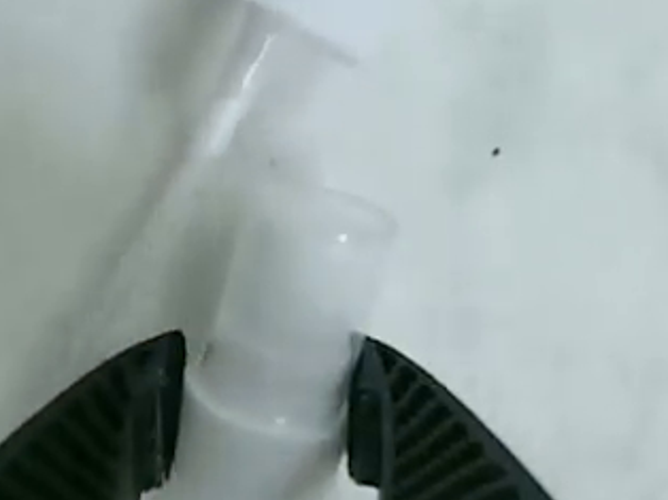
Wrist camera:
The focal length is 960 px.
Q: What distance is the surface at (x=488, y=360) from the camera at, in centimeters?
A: 15.0 cm.
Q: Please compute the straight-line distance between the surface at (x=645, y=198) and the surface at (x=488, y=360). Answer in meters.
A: 0.034 m.
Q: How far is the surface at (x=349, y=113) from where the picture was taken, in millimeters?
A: 142 mm.
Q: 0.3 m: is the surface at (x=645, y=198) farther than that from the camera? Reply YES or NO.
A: NO.
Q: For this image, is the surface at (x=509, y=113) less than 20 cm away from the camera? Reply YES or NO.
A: YES.
